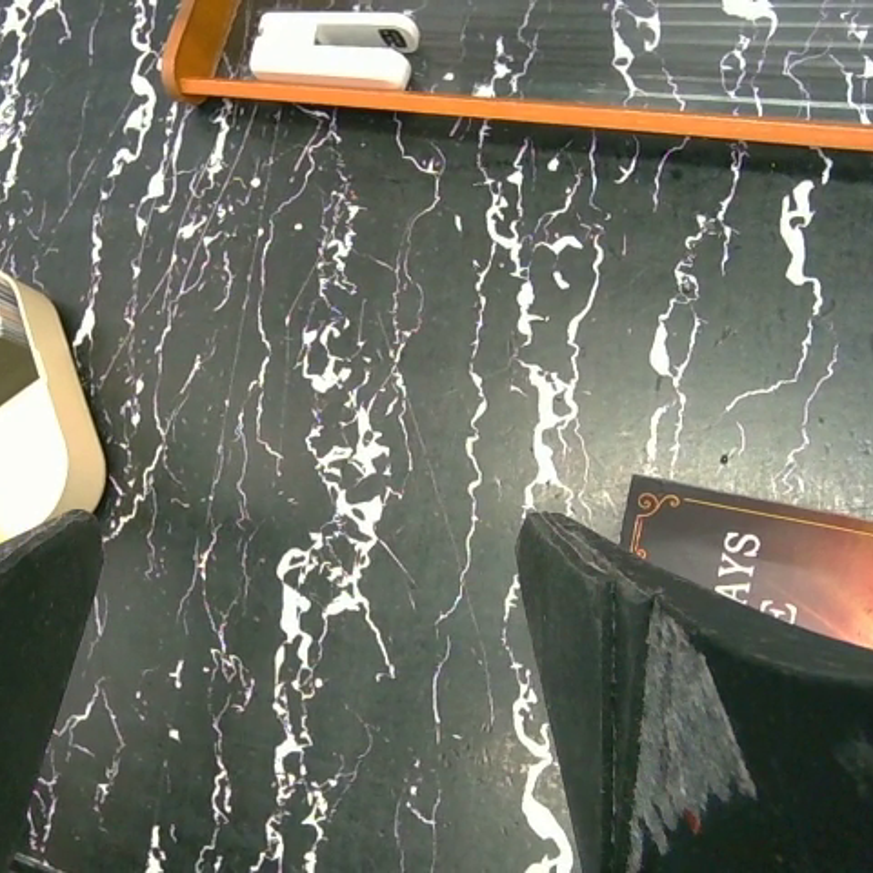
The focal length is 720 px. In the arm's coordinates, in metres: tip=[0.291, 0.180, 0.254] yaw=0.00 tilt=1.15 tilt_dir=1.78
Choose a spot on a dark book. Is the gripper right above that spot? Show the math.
Dark book: at (841, 577)
Spot straight below the gripper: (514, 570)
Gap right in the picture: about 0.138 m
Gap up in the picture: about -0.008 m
Picture right, in the arm's axes = (cos(yaw), sin(yaw)) = (cos(0.00), sin(0.00)) = (1.000, 0.000)
Picture up, in the arm's axes = (-sin(yaw), cos(yaw)) = (0.000, 1.000)
Move = gap right * picture right + gap up * picture up = 0.138 * (1.000, 0.000) + (-0.008) * (0.000, 1.000) = (0.138, -0.008) m
New position = tip + move = (0.291, 0.180) + (0.138, -0.008) = (0.429, 0.172) m
Length of the move = sqrt(0.138^2 + (-0.008)^2) = 0.138 m
Lined up (within 0.02 m)? 0.138 >= 0.02, so no
